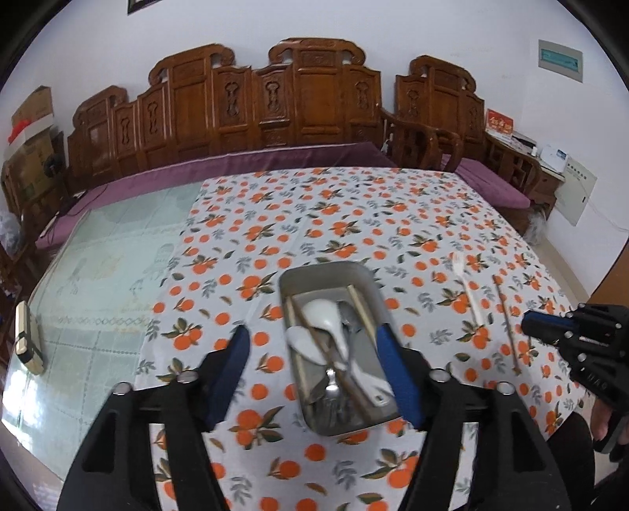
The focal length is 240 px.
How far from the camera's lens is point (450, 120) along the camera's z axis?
1.150 metres

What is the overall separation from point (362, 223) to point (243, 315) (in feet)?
0.972

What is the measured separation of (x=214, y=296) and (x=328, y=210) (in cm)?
30.0

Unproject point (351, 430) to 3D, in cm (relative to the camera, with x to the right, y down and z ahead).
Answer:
(4.1, 17.8, 21.8)

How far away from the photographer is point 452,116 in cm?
113.5

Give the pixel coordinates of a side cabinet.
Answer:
[545,188]

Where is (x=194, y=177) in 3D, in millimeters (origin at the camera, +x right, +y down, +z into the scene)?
(-536, -401, 935)

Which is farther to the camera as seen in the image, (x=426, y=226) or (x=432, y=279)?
(x=426, y=226)

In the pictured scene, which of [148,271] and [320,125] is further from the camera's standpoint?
[320,125]

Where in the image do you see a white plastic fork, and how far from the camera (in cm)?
(474, 308), 32.9 cm

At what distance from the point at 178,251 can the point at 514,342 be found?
0.625 m

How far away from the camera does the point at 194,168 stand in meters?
1.009

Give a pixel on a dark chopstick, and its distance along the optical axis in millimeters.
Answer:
[509,331], 292 millimeters

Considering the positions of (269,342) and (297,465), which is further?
(269,342)

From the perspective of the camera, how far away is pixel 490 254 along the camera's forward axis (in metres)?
0.425

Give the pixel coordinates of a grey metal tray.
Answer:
(360, 275)

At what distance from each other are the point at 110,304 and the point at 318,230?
43.0cm

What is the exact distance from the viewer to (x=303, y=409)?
23.3 centimetres

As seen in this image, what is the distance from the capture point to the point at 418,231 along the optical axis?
46.8 centimetres

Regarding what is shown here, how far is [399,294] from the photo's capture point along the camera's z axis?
353 millimetres

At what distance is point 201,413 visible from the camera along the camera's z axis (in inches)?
2.48
